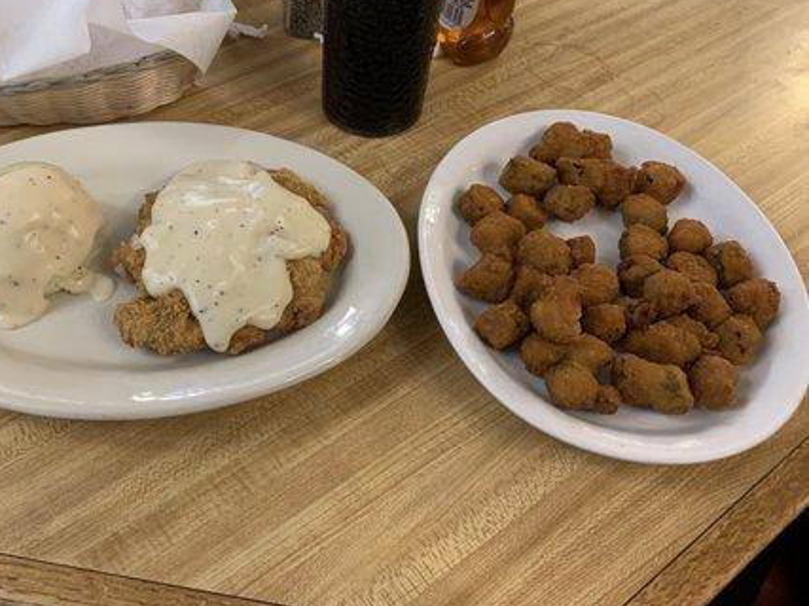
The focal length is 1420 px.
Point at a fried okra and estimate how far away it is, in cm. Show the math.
Position in the image: (650, 385)
Edges: (612, 368), (692, 402)
Size in pixels = √((692 - 612)² + (402 - 368)²) = 87 px
Actual size ≈ 4.6 cm
Depth = focal length × actual size / size in pixels = 1420 × 4.6 / 87 = 75.1 cm
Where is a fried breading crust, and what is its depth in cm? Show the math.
Position in the image: (177, 313)
Edges: (116, 322), (345, 250)
Size in pixels = √((345 - 116)² + (322 - 250)²) = 240 px
Actual size ≈ 13.2 cm
Depth = focal length × actual size / size in pixels = 1420 × 13.2 / 240 = 78.1 cm
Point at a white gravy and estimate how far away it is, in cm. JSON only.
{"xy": [12, 247], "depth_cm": 79.5}
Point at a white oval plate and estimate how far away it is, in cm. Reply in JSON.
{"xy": [82, 324], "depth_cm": 80.6}
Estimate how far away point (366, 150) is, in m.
0.93
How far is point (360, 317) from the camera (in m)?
0.77
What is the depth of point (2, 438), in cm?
75.9
